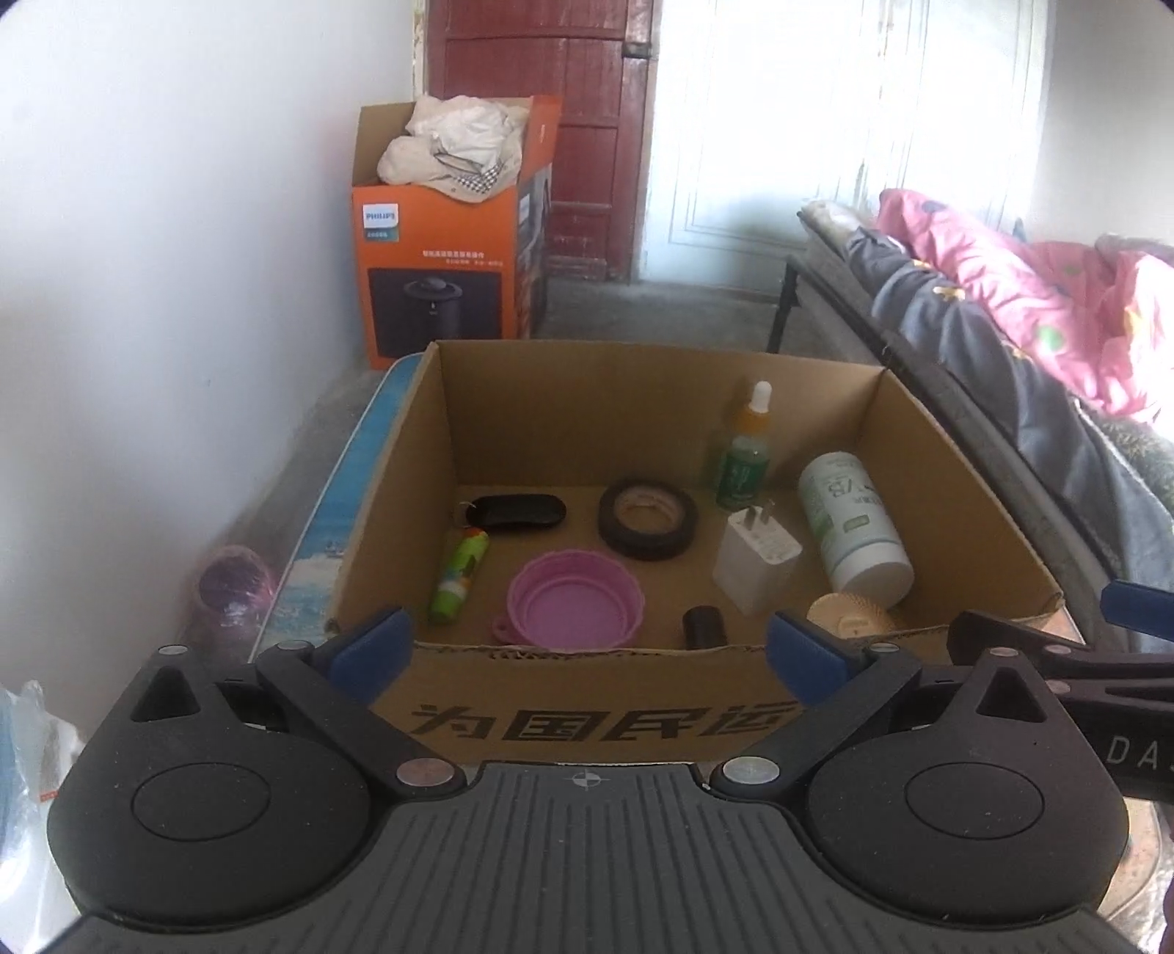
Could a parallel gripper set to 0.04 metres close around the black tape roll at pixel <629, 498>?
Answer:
no
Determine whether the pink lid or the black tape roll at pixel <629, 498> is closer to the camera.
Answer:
the pink lid
